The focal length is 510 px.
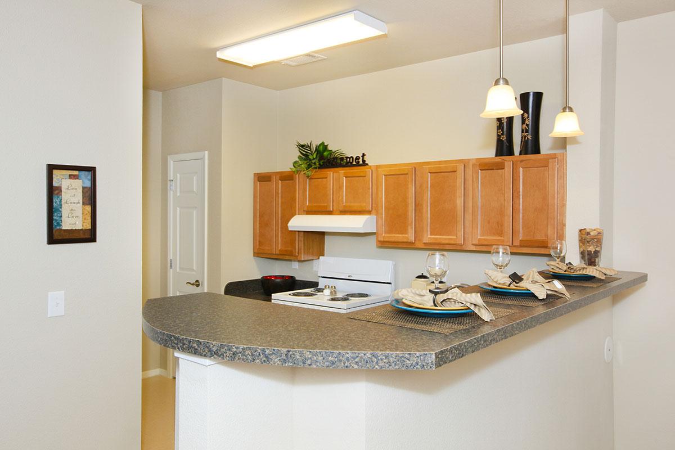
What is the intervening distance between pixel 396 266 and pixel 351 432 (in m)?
2.89

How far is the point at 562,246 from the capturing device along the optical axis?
286 centimetres

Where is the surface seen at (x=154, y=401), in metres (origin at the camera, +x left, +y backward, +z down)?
(1.64, -4.59, 1.58)

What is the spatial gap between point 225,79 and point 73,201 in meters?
2.37

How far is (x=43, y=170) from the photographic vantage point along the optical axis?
263 centimetres

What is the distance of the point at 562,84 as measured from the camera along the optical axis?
11.5ft

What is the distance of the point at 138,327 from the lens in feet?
9.89

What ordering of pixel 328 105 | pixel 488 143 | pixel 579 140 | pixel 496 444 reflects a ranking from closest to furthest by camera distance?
pixel 496 444 → pixel 579 140 → pixel 488 143 → pixel 328 105

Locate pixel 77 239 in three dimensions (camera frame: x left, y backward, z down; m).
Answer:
(1.40, -2.76, 0.08)

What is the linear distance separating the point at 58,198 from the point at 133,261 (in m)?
0.55

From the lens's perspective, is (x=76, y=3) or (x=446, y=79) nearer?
(x=76, y=3)

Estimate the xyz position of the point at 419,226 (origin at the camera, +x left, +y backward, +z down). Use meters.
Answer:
(-0.62, -3.84, 0.01)

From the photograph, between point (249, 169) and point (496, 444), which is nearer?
point (496, 444)

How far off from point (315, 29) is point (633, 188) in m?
2.31

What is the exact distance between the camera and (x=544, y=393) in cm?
244

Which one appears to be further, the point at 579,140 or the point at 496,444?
the point at 579,140

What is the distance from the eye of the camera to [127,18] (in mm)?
2994

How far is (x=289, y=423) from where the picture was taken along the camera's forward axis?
1.67 metres

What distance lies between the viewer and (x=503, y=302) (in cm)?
211

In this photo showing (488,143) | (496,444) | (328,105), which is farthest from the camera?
(328,105)

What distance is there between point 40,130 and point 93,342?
1160 mm

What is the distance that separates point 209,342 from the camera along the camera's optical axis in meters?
1.37

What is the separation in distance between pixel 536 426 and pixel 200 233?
350cm
